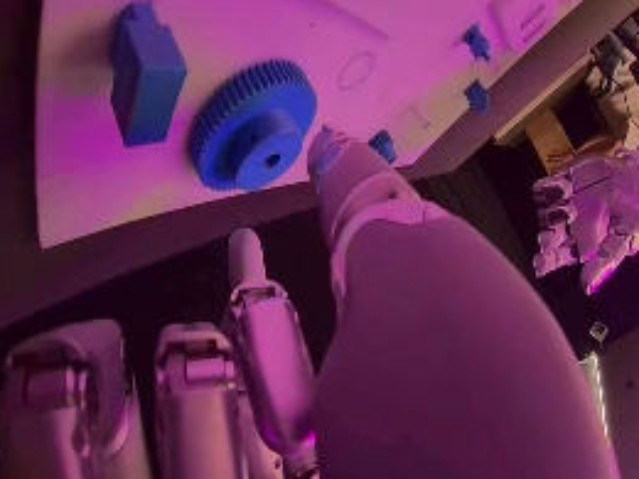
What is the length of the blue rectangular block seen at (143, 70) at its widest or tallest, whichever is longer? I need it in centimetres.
3.3 centimetres

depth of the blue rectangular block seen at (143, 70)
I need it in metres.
0.061 metres

